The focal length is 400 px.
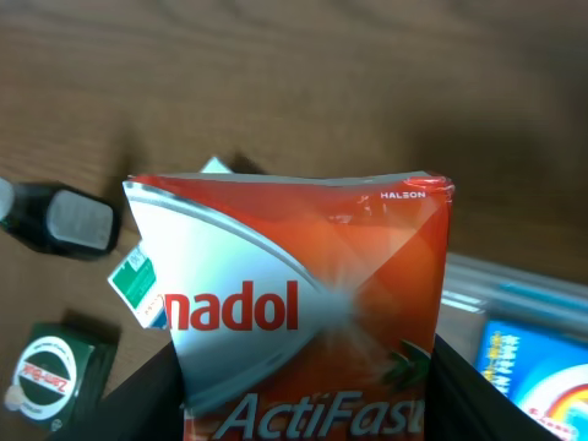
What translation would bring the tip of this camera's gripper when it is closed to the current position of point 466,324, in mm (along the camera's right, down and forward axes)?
(98, 27, 136)

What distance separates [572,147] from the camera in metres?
0.236

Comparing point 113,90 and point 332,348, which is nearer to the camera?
point 332,348

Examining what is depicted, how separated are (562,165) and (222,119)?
0.802 ft

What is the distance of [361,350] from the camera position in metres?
0.075

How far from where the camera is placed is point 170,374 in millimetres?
76

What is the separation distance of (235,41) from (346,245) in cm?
31.8

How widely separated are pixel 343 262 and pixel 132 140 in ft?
1.061

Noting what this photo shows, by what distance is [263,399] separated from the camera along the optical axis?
76mm

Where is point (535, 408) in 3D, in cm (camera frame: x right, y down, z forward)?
(11.6, 9.0, 18.5)

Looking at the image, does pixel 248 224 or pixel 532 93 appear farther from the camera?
pixel 532 93

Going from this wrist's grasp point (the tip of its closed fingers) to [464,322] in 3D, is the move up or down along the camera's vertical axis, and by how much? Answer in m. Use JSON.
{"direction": "down", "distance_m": 0.026}

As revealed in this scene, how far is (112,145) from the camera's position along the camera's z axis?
355mm

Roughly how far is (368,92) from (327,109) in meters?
0.032

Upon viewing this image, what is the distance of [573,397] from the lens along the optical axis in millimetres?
181

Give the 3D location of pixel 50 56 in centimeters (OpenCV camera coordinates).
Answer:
(-24.8, -16.7, 41.2)

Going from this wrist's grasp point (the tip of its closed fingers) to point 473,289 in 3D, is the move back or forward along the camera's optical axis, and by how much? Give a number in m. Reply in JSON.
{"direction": "forward", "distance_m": 0.140}

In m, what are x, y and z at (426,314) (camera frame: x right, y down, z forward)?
(0.025, 0.018, 0.075)

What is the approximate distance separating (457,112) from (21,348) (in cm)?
38.3

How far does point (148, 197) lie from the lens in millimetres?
72

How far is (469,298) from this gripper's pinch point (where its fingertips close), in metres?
0.173

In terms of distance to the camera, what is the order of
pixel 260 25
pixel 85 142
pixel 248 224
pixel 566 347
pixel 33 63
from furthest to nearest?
pixel 33 63, pixel 85 142, pixel 260 25, pixel 566 347, pixel 248 224

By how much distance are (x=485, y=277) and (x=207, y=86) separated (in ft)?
0.855

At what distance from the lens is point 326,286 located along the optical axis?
7.3 cm

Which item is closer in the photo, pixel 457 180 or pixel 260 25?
pixel 457 180

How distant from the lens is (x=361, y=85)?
0.959ft

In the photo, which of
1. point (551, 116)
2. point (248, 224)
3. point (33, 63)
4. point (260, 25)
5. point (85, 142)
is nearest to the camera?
point (248, 224)
